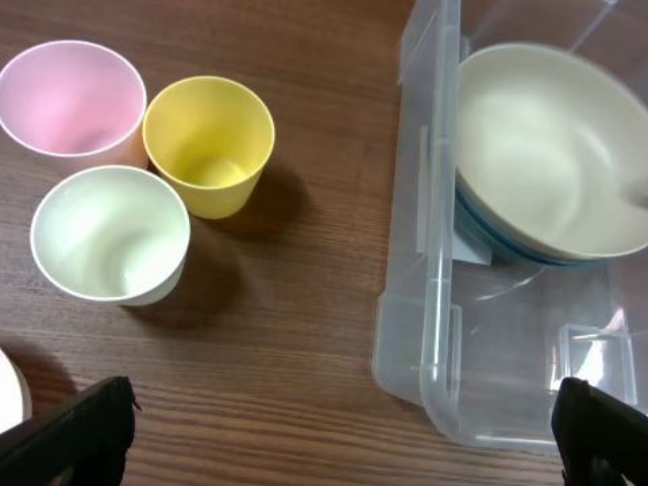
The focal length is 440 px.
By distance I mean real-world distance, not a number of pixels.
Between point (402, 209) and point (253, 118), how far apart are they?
0.458 feet

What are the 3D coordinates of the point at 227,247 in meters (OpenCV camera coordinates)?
(-0.072, 0.004, 0.333)

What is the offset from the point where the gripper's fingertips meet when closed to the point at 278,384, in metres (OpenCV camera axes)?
(-0.036, 0.066, 0.217)

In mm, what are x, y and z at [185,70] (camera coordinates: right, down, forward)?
(-114, -143, 369)

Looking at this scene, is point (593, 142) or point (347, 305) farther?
point (593, 142)

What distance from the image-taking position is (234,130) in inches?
12.49

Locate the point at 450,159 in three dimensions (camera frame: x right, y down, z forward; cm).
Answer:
(6.8, -4.4, 23.1)

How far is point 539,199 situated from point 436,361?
0.236 meters

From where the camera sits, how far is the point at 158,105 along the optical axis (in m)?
0.269

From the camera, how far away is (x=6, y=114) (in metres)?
0.249

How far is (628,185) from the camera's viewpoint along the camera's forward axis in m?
0.351

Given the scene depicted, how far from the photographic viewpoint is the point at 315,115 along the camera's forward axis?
0.382 m

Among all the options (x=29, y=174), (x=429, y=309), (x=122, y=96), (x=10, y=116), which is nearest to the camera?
(x=429, y=309)

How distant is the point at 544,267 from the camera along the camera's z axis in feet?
1.268

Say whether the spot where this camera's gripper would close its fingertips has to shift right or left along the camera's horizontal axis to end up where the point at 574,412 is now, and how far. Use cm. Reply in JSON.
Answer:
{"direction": "right", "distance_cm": 4.6}

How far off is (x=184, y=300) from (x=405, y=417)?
0.601 feet

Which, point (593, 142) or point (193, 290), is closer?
point (193, 290)

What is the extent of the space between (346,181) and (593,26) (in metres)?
0.271

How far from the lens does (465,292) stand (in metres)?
0.362

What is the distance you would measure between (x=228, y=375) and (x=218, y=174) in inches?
5.98

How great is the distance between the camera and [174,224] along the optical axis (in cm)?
26.6

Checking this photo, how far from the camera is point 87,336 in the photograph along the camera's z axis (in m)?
0.296

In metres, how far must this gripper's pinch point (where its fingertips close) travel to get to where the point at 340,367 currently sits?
0.236

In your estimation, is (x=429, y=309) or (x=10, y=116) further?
(x=10, y=116)

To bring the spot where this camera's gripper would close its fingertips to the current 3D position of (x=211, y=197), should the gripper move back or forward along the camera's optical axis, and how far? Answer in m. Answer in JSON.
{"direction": "forward", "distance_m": 0.182}

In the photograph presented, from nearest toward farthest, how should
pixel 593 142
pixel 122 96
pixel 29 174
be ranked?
1. pixel 122 96
2. pixel 29 174
3. pixel 593 142

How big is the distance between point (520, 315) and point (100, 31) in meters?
0.421
